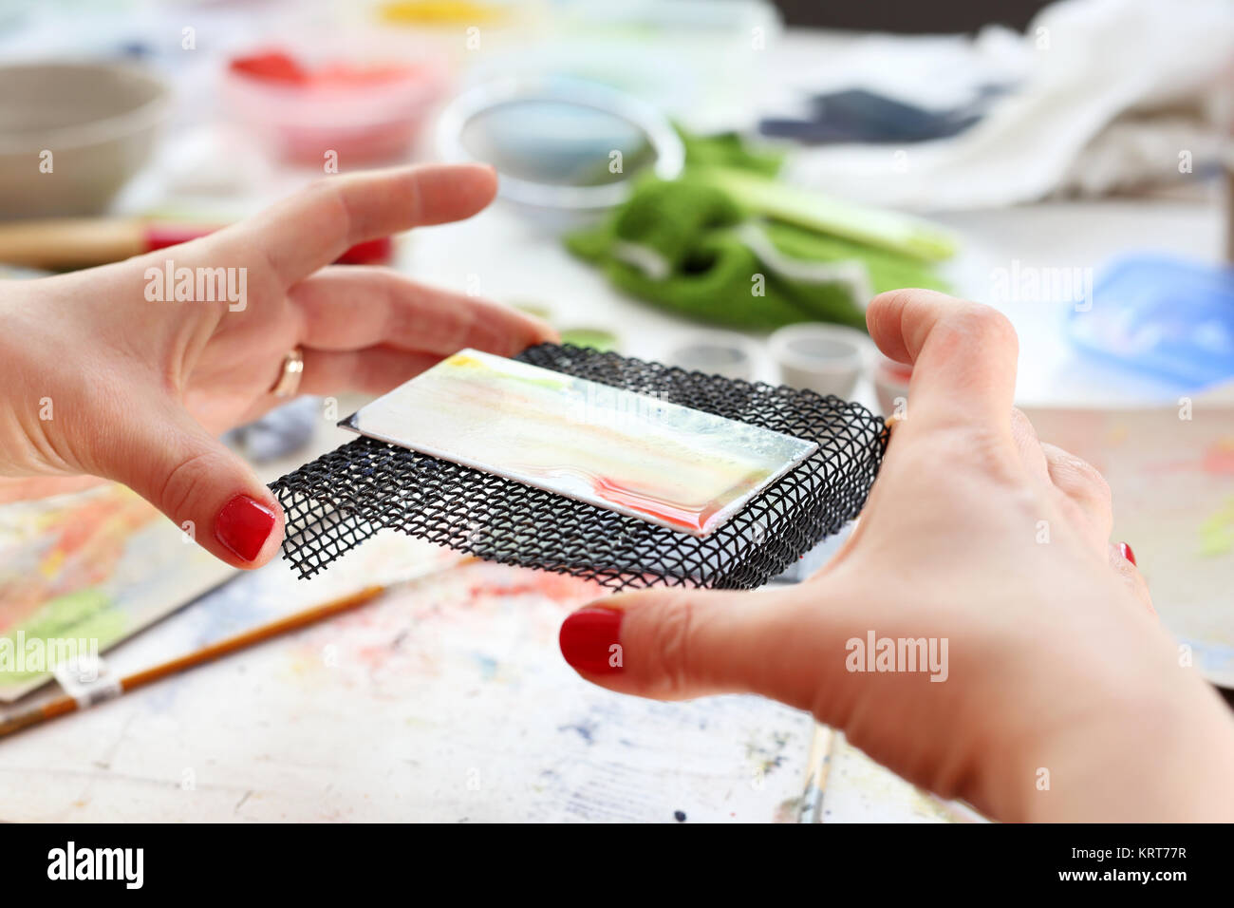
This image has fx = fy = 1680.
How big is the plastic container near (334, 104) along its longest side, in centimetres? Approximately 9.7 centimetres.
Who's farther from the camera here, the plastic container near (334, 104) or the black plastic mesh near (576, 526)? My answer is the plastic container.
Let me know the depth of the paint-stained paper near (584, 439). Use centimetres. It's roughly 39.6 centimetres from the lens.
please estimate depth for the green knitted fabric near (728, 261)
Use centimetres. Looks like 63.8 centimetres.
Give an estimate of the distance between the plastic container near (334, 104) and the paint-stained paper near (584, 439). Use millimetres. Somewhere around 421 millimetres.
